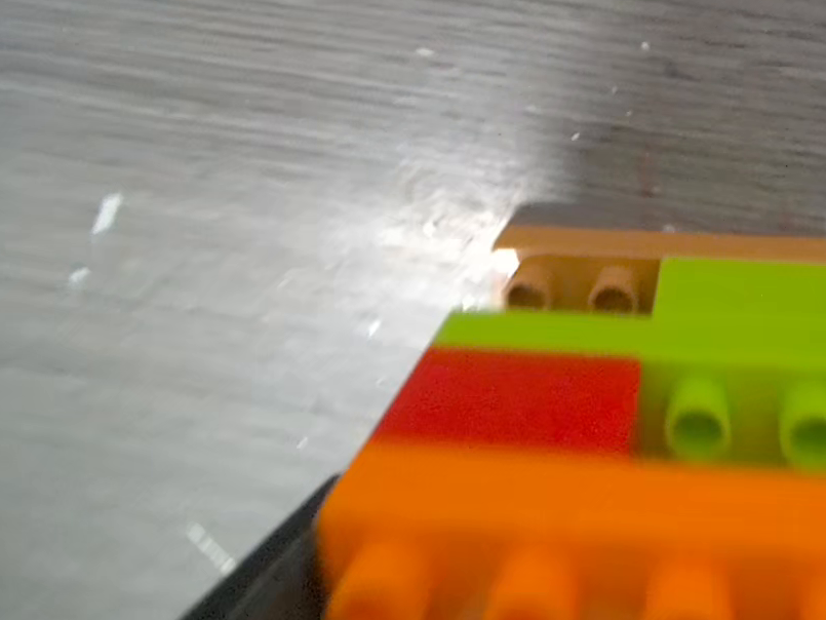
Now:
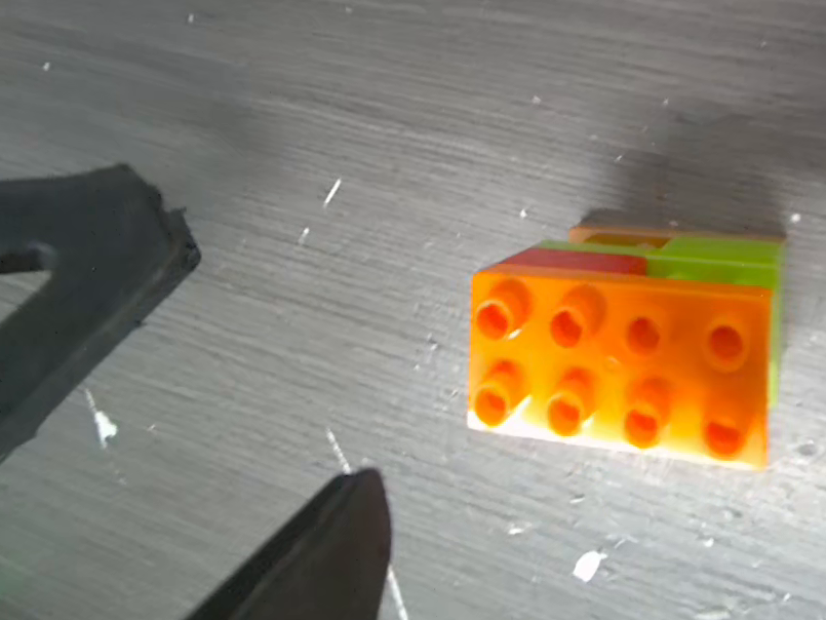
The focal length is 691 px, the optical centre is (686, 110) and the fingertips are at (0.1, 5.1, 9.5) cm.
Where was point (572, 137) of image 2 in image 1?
[494, 109]
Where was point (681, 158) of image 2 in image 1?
[677, 132]
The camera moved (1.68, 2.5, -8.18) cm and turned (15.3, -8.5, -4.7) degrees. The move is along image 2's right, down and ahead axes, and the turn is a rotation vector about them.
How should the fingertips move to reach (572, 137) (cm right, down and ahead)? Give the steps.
In image 1: (494, 109)
Lens distortion: small
Without the rotation = (494, 109) rotated by (-15.3, 8.5, 4.7) degrees = (590, 283)
Parallax in y = 283 - 137 = 146 px
Pixels from centre = 283 - 110 = 173 px
Depth = (focal length · move down - pixels from centre · move ahead) / parallax = (691 · 2.5 - 173 · (-8.18)) / 146 = (1727.5 - (-1415.14)) / 146 = 3142.64 / 146 = 21.5 cm
Right of the camera = (x - centre x) · depth / focal length = (572 - 686) · 21.5 / 691 = -3.5 cm
Down from the camera = (y - centre y) · depth / focal length = (137 - 110) · 21.5 / 691 = 0.8 cm
From the fingertips = (right, down, depth) - fingertips = (-3.5, 0.8, 21.5) - (0.1, 5.1, 9.5) = (-3.6, -4.3, 12.0) cm
Between the fingers? no
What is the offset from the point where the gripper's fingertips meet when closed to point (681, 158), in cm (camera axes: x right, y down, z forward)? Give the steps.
In image 1: (677, 132)
Lens distortion: small
Without the rotation = (677, 132) rotated by (-15.3, 8.5, 4.7) degrees = (773, 328)
Parallax in y = 328 - 158 = 170 px
Pixels from centre = 328 - 110 = 218 px
Depth = (focal length · move down - pixels from centre · move ahead) / parallax = (691 · 2.5 - 218 · (-8.18)) / 170 = (1727.5 - (-1783.24)) / 170 = 3510.74 / 170 = 20.7 cm
Right of the camera = (x - centre x) · depth / focal length = (681 - 686) · 20.7 / 691 = -0.1 cm
Down from the camera = (y - centre y) · depth / focal length = (158 - 110) · 20.7 / 691 = 1.4 cm
From the fingertips = (right, down, depth) - fingertips = (-0.1, 1.4, 20.7) - (0.1, 5.1, 9.5) = (-0.2, -3.7, 11.2) cm
Between the fingers? no
